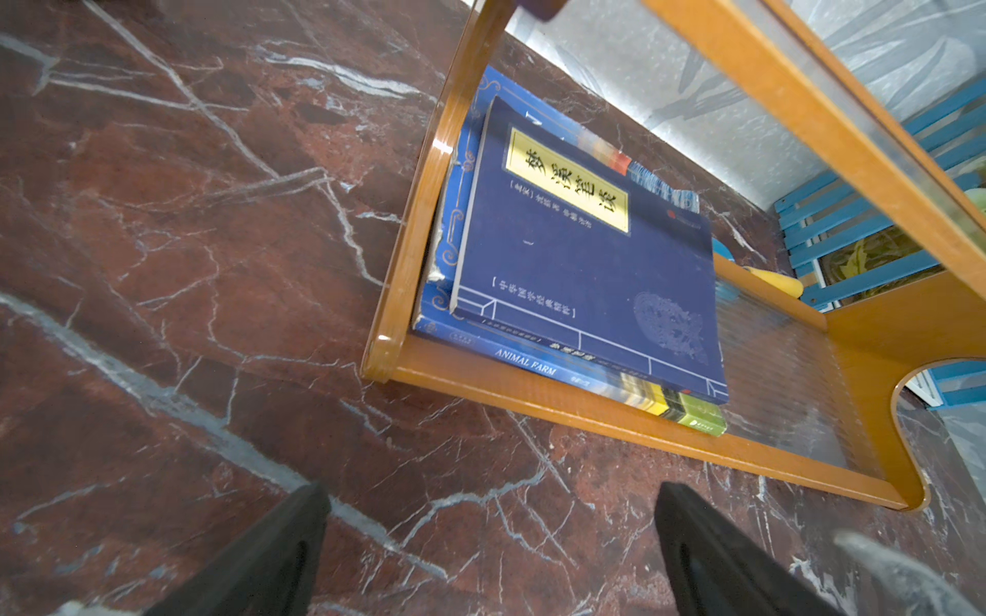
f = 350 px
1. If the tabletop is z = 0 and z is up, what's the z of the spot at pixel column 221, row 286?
approximately 0.0 in
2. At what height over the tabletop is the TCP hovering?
approximately 2.9 in
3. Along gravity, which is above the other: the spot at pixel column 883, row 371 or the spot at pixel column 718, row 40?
the spot at pixel column 718, row 40
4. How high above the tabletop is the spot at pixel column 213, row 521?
approximately 0.0 in
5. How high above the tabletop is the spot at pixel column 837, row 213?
approximately 2.5 in
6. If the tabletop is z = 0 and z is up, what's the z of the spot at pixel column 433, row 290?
approximately 1.4 in
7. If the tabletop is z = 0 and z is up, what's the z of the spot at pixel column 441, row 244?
approximately 1.7 in
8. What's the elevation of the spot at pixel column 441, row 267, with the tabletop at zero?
approximately 1.7 in
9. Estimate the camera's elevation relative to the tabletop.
approximately 6.6 in
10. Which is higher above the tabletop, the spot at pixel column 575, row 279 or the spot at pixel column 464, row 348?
the spot at pixel column 575, row 279
